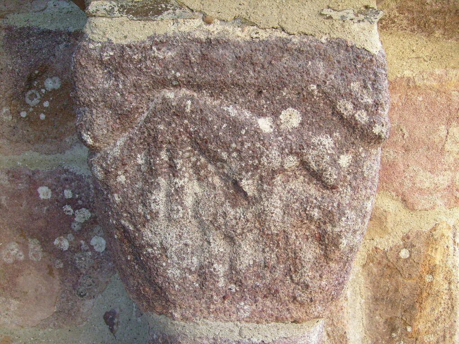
the sandstone block at (232, 169) depth estimate ... 22.5 in.
depth gap the point at (431, 2) vs the point at (127, 167) ... 3.4 in.
the point at (286, 292) distance from viewpoint ... 23.9 in.
the point at (431, 2) distance from the sandstone block at (232, 169) ... 12.1 in.
